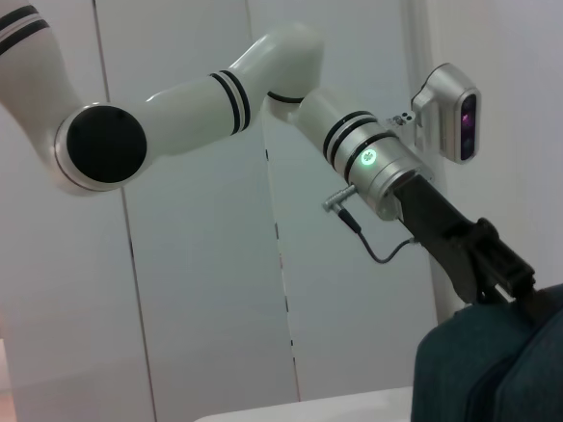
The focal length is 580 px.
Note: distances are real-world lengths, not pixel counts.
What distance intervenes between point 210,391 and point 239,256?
1.257ft

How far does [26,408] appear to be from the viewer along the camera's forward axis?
5.278ft

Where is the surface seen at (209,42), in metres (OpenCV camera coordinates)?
(-0.189, -0.443, 1.553)

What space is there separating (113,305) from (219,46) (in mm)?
755

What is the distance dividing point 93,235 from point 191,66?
20.62 inches

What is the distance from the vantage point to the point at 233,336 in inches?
63.57

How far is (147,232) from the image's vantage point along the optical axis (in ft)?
5.237

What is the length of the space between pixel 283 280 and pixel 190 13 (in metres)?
0.755

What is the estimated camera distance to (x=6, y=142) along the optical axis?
156.8 centimetres

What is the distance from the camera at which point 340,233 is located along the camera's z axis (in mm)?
1590

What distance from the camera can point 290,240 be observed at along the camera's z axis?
1.597 meters

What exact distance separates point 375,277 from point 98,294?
0.756 metres

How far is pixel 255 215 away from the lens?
1.601 metres

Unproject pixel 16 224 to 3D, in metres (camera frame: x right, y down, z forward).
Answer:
(-0.711, 0.035, 1.583)

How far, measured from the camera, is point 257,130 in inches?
62.38

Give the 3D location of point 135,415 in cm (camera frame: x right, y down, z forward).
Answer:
(-40.3, 56.6, 161.5)

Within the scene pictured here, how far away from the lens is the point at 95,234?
158.7 centimetres

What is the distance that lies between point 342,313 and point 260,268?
0.848ft
